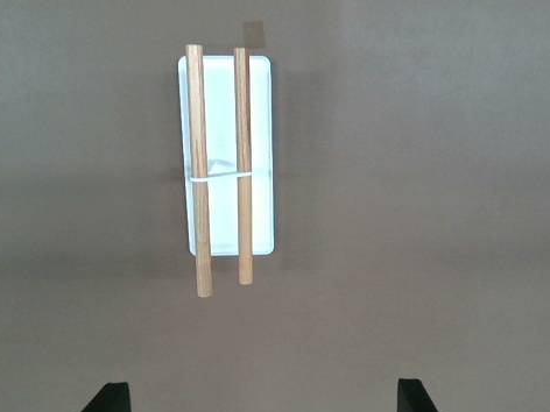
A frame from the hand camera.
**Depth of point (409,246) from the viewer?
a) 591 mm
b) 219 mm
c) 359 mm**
a

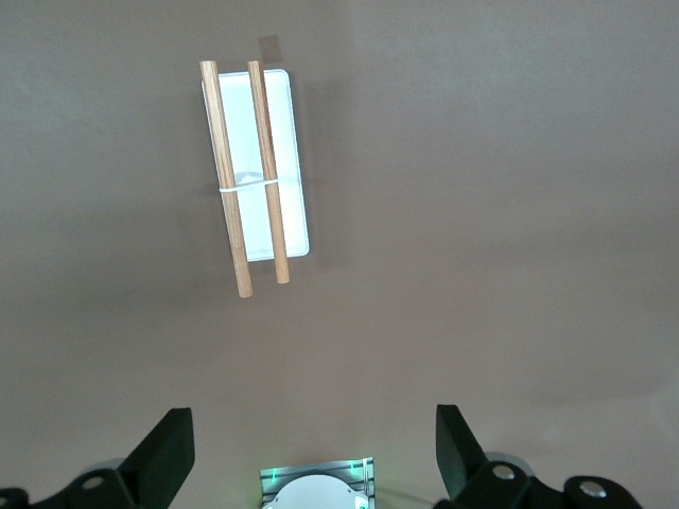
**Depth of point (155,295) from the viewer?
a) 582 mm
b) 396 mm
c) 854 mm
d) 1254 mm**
a

